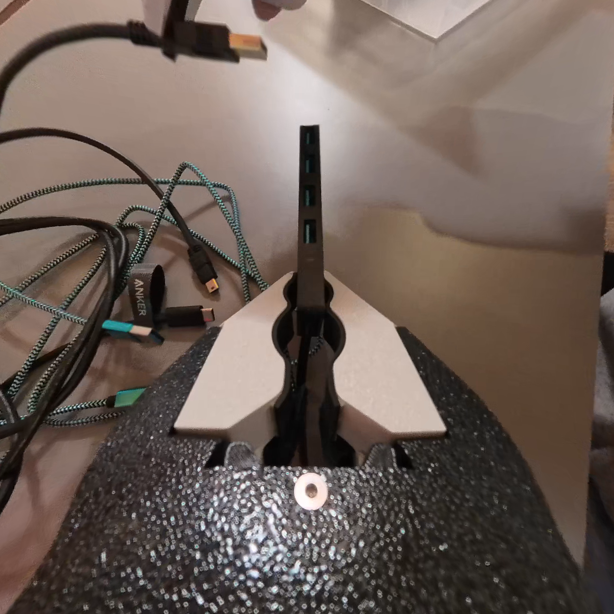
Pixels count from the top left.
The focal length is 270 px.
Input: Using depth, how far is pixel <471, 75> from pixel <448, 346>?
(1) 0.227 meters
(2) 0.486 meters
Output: (1)
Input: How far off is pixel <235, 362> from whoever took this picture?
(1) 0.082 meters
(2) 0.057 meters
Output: (1)
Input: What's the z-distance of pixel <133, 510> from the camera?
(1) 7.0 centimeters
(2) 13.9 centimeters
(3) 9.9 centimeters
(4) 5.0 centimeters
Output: (4)
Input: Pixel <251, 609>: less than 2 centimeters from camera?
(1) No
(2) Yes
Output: (1)
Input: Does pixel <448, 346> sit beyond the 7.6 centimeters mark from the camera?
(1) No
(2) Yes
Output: (2)
